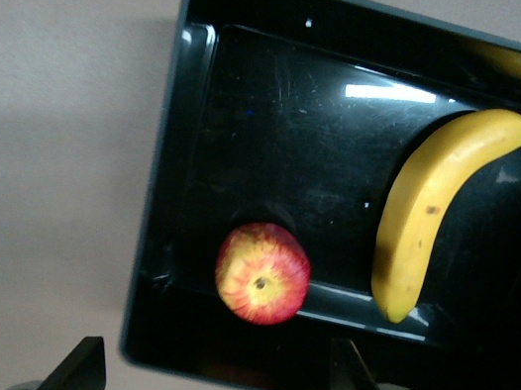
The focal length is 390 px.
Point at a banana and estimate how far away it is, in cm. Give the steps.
Pixel: (422, 220)
Endpoints: (371, 277), (516, 113)
Size in pixels = sqrt((516 - 371)^2 + (277 - 113)^2) = 219 px
True size ≈ 15.7 cm
Distance = focal length * true size / size in pixels = 390 * 15.7 / 219 = 28.0 cm
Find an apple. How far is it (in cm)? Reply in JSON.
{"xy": [261, 286], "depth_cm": 27.0}
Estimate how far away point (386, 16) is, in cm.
19.6
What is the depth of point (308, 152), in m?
0.307
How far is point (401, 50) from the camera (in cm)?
24.8
